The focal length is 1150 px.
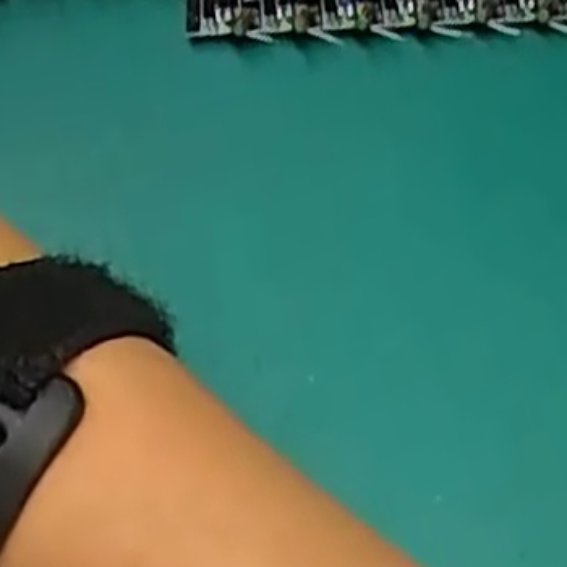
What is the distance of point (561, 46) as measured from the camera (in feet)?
0.952

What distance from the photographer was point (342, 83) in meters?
0.284

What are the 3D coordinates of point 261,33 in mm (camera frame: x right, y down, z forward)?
(-6, -65, 295)

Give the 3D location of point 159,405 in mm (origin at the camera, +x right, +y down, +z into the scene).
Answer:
(-17, 17, 161)

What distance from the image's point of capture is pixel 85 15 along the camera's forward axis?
0.309 m

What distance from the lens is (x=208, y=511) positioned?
146 mm

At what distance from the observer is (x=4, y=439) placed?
15.2cm

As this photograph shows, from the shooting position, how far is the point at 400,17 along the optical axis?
295 millimetres

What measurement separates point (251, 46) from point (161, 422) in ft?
0.524

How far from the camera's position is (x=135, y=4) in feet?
1.002

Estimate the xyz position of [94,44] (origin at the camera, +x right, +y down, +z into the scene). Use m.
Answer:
(-0.050, -0.064, 0.306)

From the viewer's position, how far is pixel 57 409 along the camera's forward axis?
0.509ft

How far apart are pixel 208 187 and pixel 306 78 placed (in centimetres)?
3.8

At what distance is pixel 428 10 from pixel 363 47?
0.067 feet

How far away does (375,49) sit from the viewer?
292 mm
